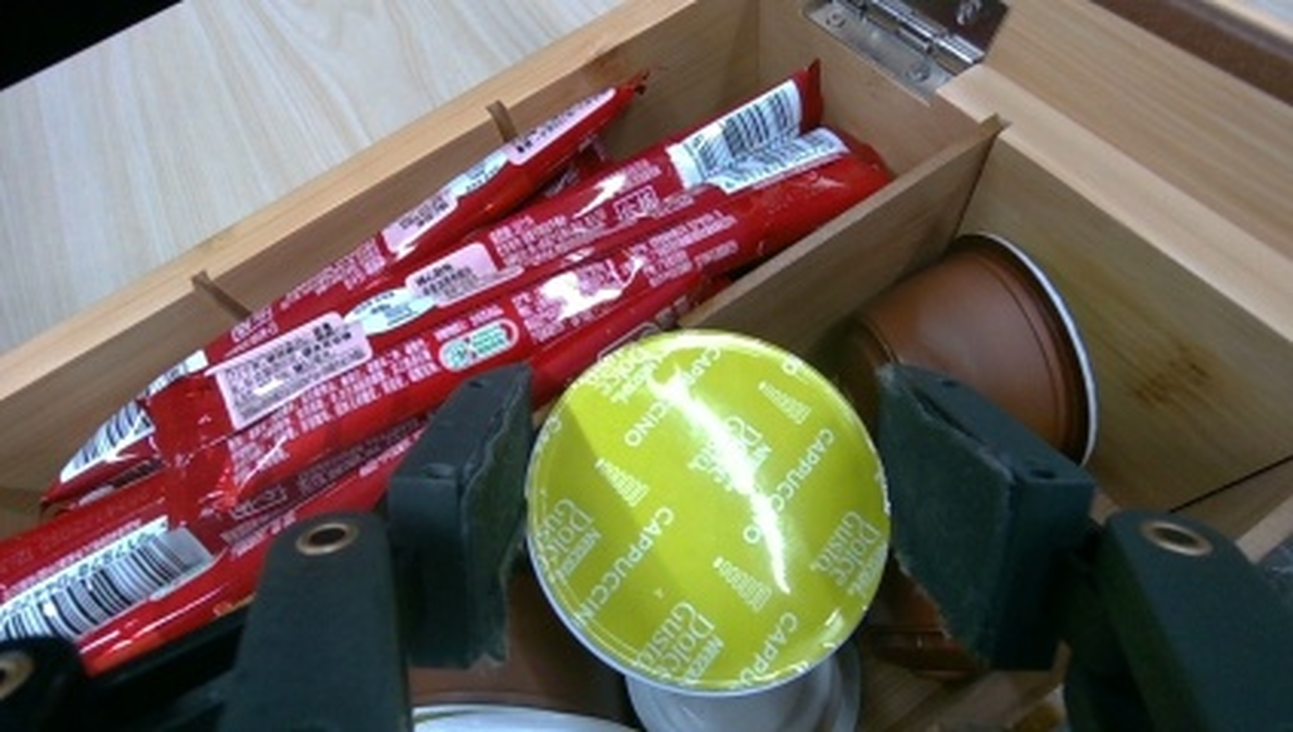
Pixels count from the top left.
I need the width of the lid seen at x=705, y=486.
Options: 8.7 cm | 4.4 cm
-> 4.4 cm
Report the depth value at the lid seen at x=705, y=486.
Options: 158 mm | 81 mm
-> 81 mm
